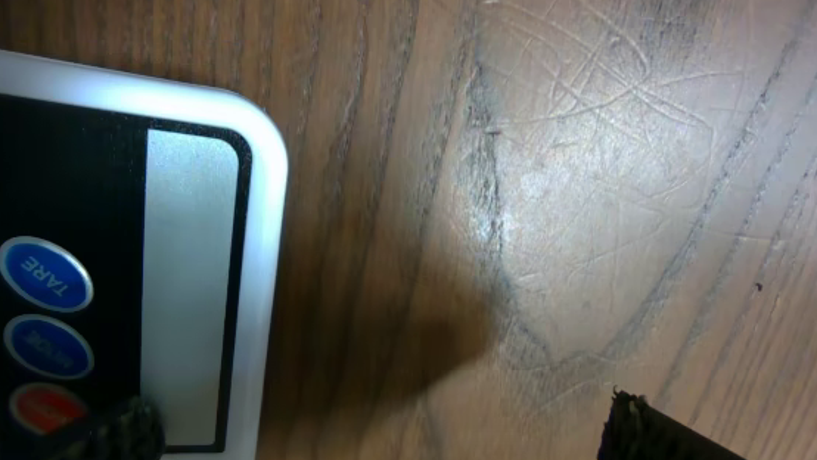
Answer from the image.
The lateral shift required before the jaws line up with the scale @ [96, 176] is 5 cm left.
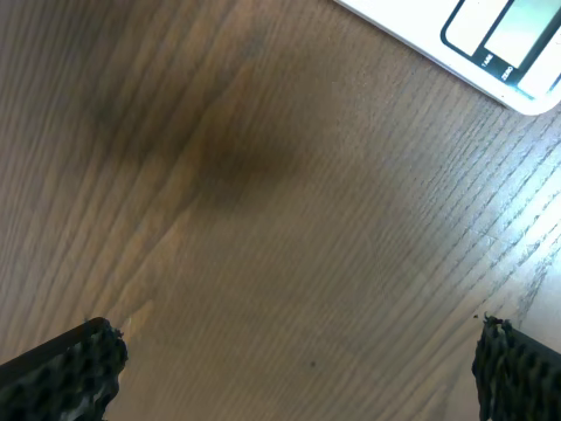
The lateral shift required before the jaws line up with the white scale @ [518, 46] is 9 cm right.
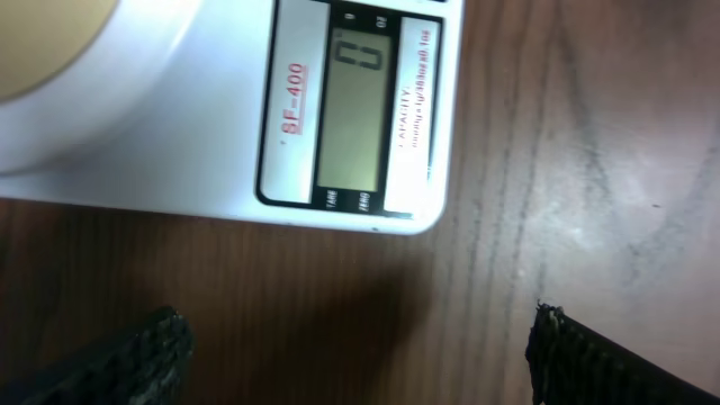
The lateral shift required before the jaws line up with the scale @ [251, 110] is 3 cm left.
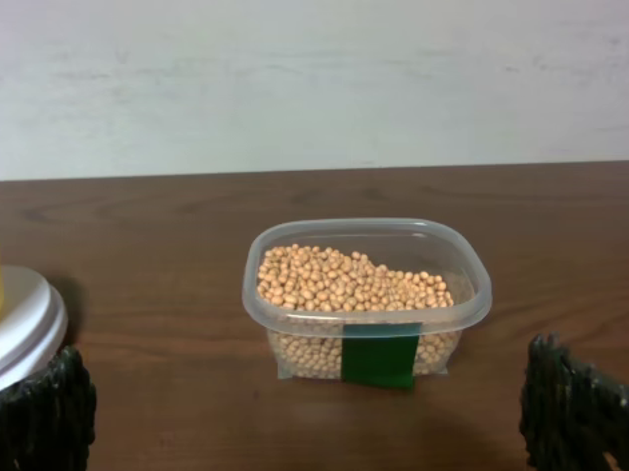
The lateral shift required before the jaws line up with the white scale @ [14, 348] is 19 cm left.
